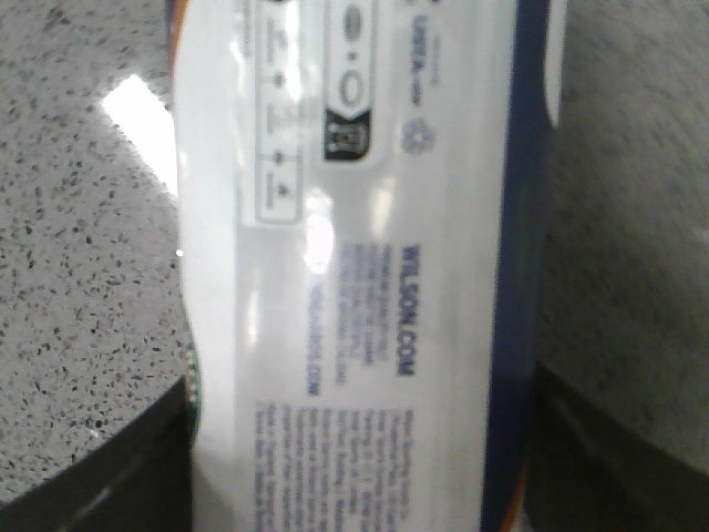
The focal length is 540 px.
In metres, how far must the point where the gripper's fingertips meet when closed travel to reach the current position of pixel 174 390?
0.044

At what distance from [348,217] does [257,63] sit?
21mm

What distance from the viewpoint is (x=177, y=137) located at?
68 mm

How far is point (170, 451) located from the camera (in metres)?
0.075

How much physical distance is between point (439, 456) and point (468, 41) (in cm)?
5.2

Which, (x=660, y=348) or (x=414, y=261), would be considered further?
(x=660, y=348)

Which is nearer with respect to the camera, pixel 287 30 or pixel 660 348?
pixel 287 30

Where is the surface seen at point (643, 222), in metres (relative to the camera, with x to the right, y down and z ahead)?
(0.089, -0.010, 0.172)

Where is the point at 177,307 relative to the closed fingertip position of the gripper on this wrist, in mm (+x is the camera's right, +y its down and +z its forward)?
(-58, -15, 56)

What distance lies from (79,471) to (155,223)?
0.112 metres

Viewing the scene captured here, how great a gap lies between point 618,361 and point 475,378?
0.127 metres

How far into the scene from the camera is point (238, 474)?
0.070 metres

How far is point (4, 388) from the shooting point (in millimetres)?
174

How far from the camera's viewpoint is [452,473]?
7.1cm

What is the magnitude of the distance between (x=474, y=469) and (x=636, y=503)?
0.064ft

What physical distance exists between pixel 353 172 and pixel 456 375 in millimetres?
29

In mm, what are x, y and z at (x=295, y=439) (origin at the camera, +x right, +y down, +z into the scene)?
(-8, 23, 68)

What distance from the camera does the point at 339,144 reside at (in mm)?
65

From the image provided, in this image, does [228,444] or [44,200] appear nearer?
[228,444]

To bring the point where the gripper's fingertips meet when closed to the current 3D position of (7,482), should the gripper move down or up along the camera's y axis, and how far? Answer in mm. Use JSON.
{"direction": "down", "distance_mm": 42}

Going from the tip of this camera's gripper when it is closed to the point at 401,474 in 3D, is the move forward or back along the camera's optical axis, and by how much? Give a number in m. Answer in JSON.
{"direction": "back", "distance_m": 0.048}

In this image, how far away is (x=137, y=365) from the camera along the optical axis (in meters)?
0.174

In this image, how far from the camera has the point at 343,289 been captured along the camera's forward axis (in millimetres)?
67

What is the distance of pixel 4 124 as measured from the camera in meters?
0.166

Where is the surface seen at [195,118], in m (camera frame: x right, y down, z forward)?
(-0.020, -0.017, 0.066)
